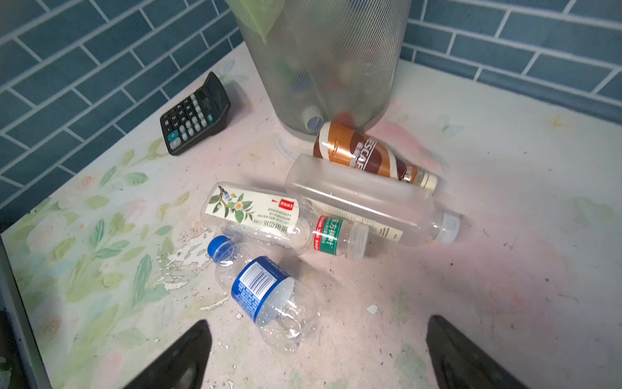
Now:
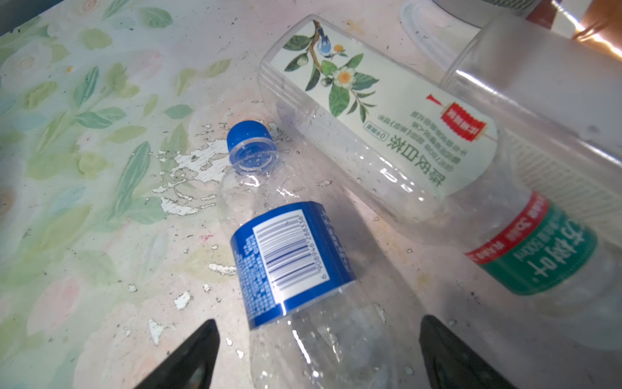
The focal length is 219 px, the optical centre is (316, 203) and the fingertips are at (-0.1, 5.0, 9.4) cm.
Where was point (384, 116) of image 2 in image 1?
[259, 214]
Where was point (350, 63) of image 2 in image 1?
[239, 199]
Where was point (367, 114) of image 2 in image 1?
[252, 216]
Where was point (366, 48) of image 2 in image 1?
[244, 190]
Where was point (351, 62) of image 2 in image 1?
[239, 198]
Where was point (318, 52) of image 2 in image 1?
[225, 199]
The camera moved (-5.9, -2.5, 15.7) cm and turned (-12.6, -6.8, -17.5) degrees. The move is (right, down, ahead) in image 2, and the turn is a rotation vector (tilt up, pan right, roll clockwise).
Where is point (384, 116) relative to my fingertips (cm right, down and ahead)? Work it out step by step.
Same point in image 1: (259, 214)
Lens distortion: small
With the camera's turn undone = (259, 214) rotated by (12.6, 6.8, 17.5) degrees = (292, 153)
Shift in x = 292 - 384 = -92 px
Pixels from centre = 292 - 316 = -24 px
Depth = (focal length * move right - pixels from centre * move ahead) / shift = (219 * (-5.9) - (-24) * 15.7) / (-92) = (-1292.1 - (-376.8)) / (-92) = -915.3 / (-92) = 9.9 cm
Right of the camera ~ 3.1 cm
Down from the camera ~ -3.7 cm
Offset = (right, down, depth) - fingertips = (3.1, -3.7, 9.9) - (-0.1, 5.0, 9.4) = (3.2, -8.7, 0.5) cm
Between the fingers? no
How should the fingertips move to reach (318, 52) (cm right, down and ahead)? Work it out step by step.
Same point in image 1: (225, 199)
Lens distortion: small, but non-square pixels can throw off triangulation
Estimated depth ~ 11.8 cm
Right of the camera ~ 0.1 cm
Down from the camera ~ -7.6 cm
Offset = (right, down, depth) - fingertips = (0.1, -7.6, 11.8) - (-0.1, 5.0, 9.4) = (0.2, -12.6, 2.4) cm
Between the fingers? no
